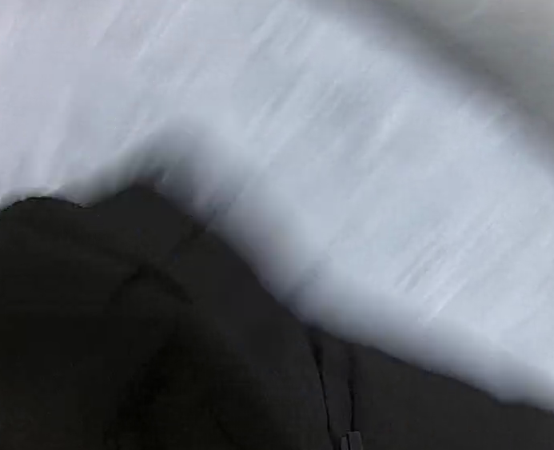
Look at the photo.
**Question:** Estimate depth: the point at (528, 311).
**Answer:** Around 0.396 meters.

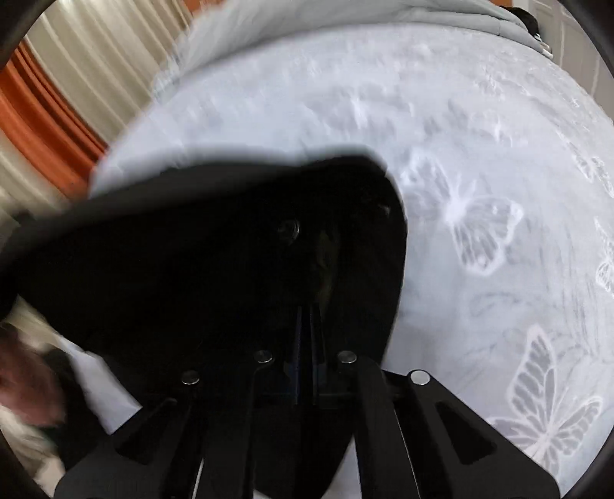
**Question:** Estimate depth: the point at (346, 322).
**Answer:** Around 0.133 meters.

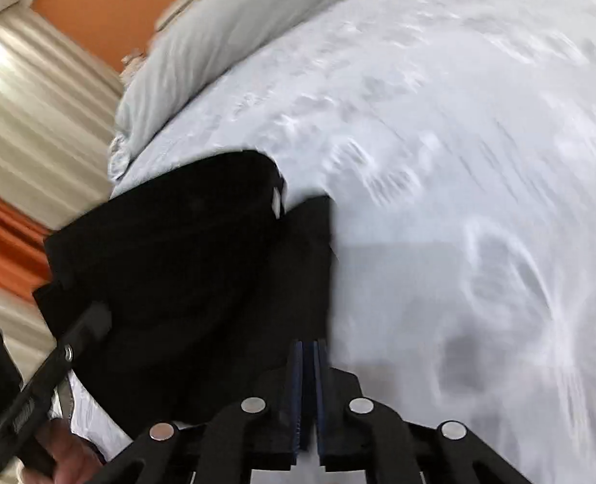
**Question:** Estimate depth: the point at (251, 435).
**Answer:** Around 0.067 meters.

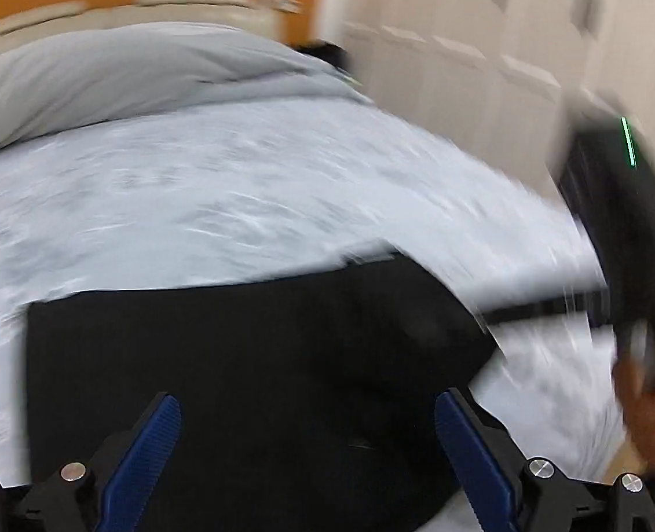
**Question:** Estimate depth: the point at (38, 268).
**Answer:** Around 0.308 meters.

